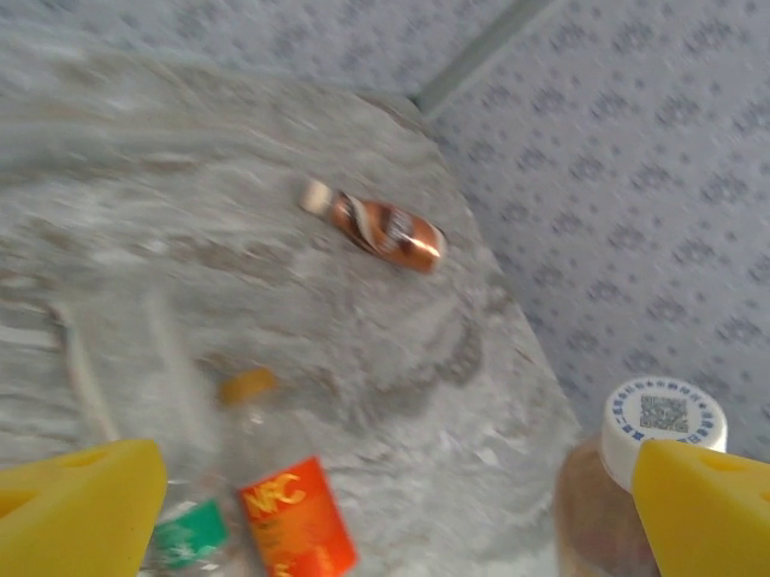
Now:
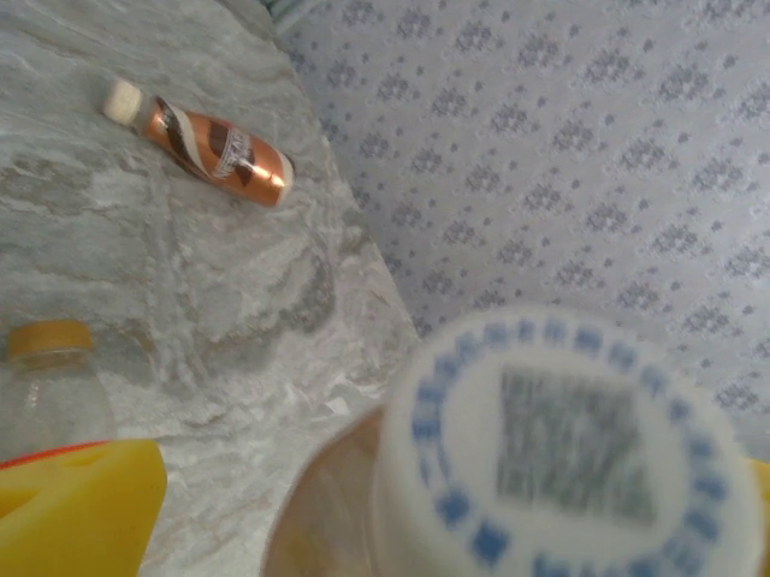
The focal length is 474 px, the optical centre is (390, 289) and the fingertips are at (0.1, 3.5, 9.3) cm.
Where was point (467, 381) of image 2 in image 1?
[629, 399]
